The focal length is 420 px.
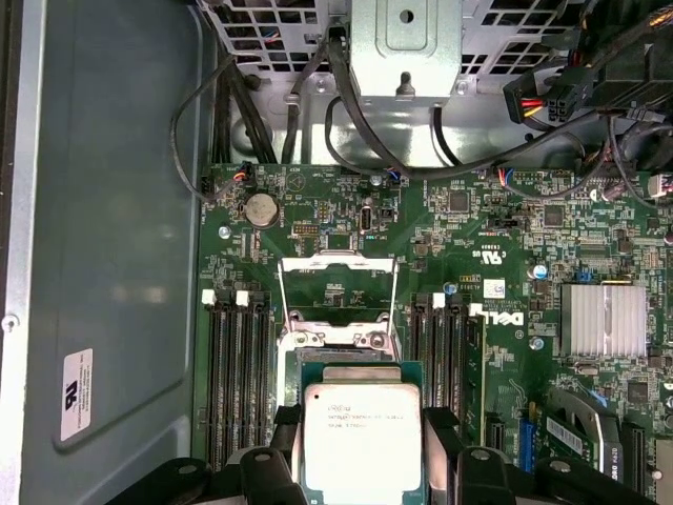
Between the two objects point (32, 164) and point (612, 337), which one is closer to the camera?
point (32, 164)

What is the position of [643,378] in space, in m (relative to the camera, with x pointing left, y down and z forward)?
(-0.186, 0.073, 0.250)

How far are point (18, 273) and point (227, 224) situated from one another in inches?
6.02

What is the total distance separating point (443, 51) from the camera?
7.07 inches

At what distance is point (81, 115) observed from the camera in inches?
5.65

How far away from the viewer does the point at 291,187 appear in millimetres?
263

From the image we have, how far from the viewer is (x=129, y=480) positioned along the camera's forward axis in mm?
193

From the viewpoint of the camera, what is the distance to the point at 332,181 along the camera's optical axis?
0.262m

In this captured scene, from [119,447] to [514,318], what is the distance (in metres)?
0.223

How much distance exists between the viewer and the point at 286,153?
27.5 cm

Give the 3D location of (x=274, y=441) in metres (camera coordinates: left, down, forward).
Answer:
(0.018, 0.054, 0.123)

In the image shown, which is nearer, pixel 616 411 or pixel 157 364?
pixel 157 364

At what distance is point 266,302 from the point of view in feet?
0.846

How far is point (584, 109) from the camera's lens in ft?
0.829

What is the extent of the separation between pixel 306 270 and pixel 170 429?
0.397 feet

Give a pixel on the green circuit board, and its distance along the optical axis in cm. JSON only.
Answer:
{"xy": [493, 254], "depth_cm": 25.6}

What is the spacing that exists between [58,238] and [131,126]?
0.075 m

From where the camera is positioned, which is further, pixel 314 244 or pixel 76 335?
pixel 314 244
